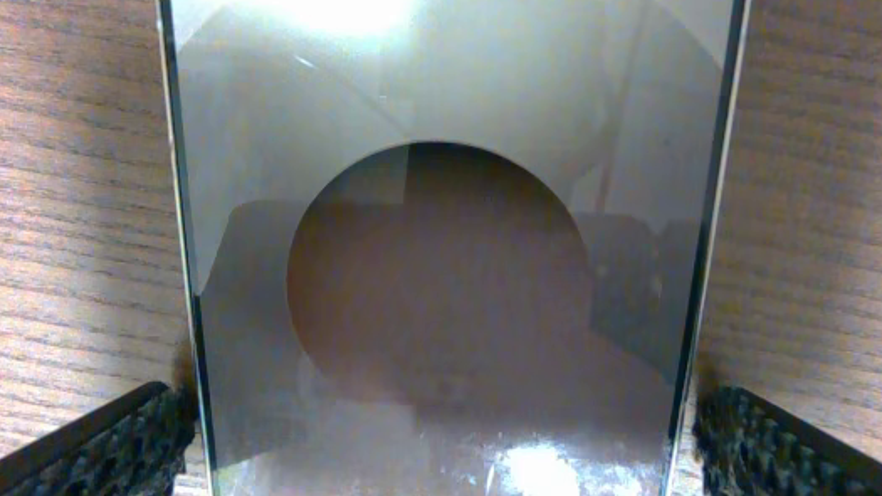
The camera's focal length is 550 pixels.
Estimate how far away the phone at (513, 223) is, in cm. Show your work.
Physical size ≈ 8.5 cm
Endpoints: (180, 223), (714, 223)
Apparent size = 714 - 180 = 534 px
Depth = focal length × physical size / apparent size = 550 × 8.5 / 534 = 8.8 cm
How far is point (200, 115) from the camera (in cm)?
8.2
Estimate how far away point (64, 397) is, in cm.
9.9
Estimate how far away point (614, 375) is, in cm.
9.2
